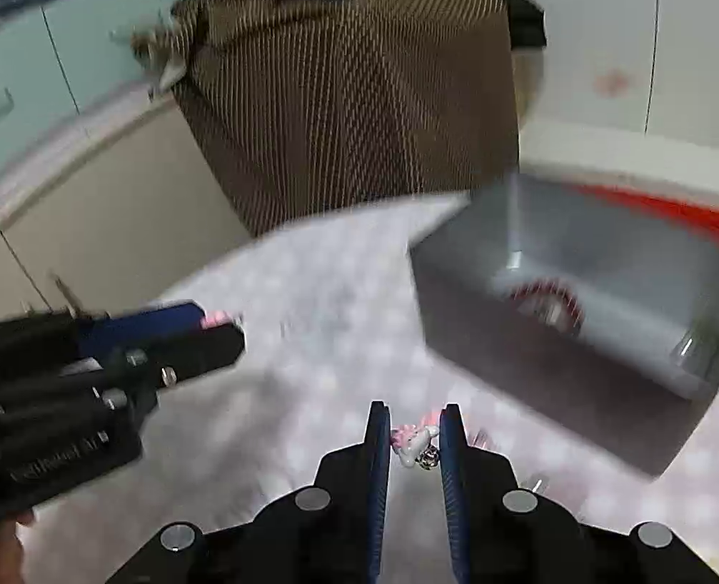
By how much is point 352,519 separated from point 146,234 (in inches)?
33.44

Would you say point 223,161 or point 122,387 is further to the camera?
point 223,161

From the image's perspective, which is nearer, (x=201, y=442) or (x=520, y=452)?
(x=520, y=452)

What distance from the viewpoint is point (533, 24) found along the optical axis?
89.5 centimetres

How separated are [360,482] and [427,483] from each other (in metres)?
0.117

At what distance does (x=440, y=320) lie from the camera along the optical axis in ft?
0.680

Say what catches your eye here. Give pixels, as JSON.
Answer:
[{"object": "small charm", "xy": [413, 440]}]

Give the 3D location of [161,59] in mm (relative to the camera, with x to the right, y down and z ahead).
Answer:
(-408, -461, 731)

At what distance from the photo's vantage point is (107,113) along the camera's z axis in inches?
28.83

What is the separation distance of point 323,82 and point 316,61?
0.036m

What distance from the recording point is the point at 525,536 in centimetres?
6.1

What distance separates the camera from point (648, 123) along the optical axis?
100.9 cm

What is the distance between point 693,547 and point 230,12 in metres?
0.952

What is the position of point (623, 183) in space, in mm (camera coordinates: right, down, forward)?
(623, -267, 895)

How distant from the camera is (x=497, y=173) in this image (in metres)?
0.894

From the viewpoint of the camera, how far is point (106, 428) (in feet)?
0.297

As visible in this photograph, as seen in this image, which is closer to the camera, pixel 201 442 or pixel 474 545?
pixel 474 545

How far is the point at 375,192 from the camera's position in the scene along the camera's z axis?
0.670 metres
